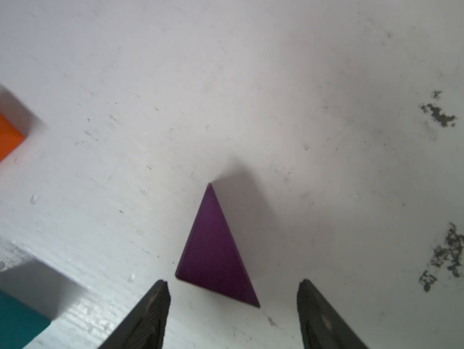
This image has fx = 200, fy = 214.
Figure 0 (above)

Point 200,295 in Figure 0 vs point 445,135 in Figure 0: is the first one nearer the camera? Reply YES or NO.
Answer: YES.
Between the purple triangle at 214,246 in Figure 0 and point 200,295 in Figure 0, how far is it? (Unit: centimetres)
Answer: Approximately 4.5 centimeters.
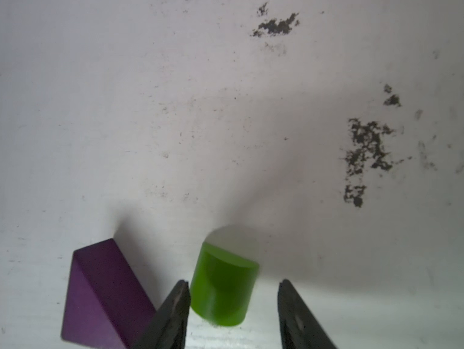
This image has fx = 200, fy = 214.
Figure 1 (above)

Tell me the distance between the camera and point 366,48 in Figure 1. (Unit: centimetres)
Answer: Approximately 12.3 centimeters.
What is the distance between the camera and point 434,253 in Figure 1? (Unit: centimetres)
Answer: Approximately 11.0 centimeters.
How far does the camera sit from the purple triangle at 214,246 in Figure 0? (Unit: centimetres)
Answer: Approximately 9.1 centimeters.
